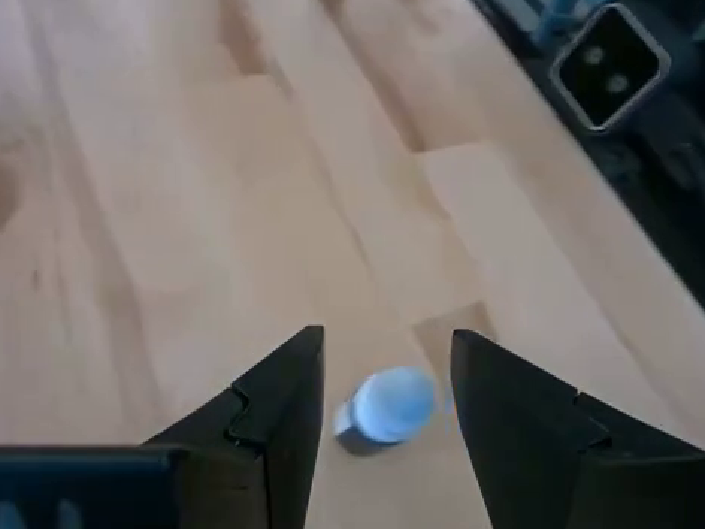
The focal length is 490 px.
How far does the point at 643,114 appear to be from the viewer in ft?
0.712

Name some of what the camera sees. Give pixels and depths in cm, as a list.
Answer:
- small white-capped food coloring bottle (386,408): 11.6 cm

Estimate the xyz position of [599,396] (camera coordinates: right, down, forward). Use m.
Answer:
(0.091, 0.049, 0.176)

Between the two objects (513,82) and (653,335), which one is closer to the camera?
(653,335)

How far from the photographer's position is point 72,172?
165 mm

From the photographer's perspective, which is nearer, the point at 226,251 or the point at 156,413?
the point at 156,413

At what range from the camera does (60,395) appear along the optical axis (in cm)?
13.2

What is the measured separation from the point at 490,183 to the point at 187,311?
5.51 inches

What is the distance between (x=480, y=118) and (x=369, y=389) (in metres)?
0.164

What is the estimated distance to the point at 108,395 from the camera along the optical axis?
13.5 cm

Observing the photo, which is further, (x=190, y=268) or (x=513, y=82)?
(x=513, y=82)

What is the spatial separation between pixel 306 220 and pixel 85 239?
7.4 cm

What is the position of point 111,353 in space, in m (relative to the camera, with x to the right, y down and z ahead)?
(-0.071, 0.026, 0.141)

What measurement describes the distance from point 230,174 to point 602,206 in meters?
0.170

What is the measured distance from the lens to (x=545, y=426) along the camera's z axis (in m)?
0.067

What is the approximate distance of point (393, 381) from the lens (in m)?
0.118

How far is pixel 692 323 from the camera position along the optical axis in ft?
0.677

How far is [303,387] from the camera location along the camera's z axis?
7.6 centimetres
